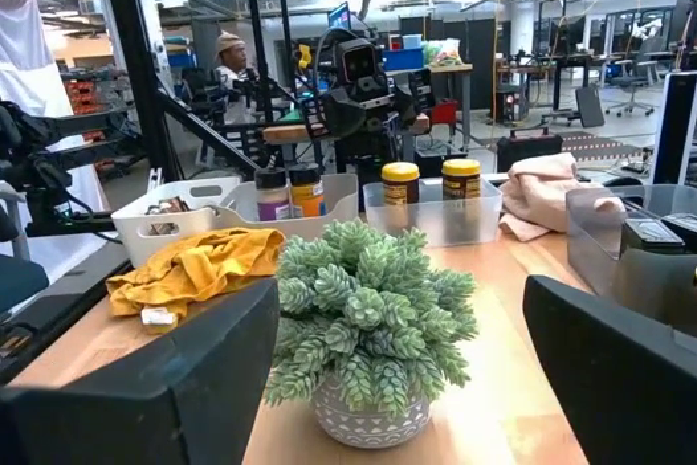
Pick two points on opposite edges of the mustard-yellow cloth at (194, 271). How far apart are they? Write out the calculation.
True span ~ 20.2 cm
Endpoints: (112, 311), (278, 231)
Span in the image = sqrt((278 - 112)**2 + (311 - 231)**2) = 184 px
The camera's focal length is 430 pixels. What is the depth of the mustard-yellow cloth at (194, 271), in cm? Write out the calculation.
Depth = focal length * true span / span in the image = 430 * 20.2 / 184 = 47.2 cm
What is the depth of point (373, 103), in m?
0.571
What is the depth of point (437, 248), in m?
0.589
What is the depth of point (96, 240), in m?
3.226
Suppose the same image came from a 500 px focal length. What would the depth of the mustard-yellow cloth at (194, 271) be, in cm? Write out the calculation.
Depth = focal length * true span / span in the image = 500 * 20.2 / 184 = 54.9 cm
